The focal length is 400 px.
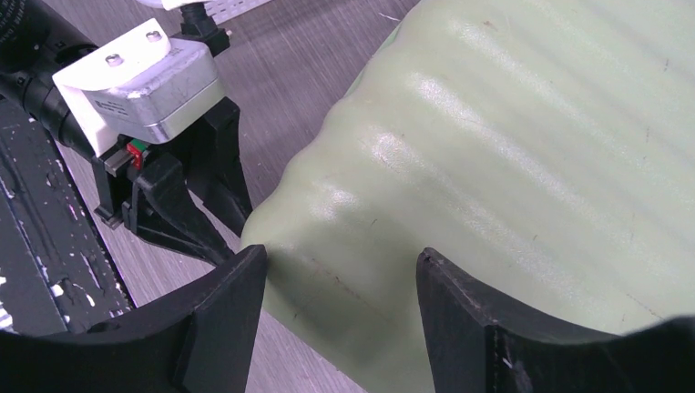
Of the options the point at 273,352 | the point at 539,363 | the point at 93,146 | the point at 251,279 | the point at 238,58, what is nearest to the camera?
the point at 539,363

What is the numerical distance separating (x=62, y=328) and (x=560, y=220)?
17.09 inches

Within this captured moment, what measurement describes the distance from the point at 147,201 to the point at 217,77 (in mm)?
95

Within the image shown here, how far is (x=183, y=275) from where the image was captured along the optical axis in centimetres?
38.6

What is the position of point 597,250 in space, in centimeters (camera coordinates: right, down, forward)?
(10.1, 2.2, 15.7)

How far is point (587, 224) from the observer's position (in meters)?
0.159

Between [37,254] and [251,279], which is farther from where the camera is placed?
[37,254]

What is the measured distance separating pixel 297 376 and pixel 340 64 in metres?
0.321

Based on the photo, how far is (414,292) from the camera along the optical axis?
152 millimetres

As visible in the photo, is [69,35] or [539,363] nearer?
[539,363]

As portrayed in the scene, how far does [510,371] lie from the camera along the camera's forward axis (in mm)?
65

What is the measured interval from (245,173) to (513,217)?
301 mm

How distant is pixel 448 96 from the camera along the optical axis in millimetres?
163

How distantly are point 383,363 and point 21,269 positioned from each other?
0.402m

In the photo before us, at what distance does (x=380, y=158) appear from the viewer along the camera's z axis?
0.524 feet

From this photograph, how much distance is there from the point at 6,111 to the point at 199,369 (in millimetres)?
468

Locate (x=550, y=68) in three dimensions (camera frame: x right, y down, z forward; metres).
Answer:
(0.086, -0.054, 0.167)

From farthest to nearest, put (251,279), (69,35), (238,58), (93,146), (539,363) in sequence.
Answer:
(238,58) > (69,35) > (93,146) > (251,279) > (539,363)

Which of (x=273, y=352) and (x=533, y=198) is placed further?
(x=273, y=352)

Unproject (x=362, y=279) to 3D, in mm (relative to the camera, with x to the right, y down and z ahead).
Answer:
(6, 32, 152)

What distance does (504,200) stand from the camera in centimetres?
15.7

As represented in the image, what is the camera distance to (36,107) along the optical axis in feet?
0.705

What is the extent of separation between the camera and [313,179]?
16.1 cm
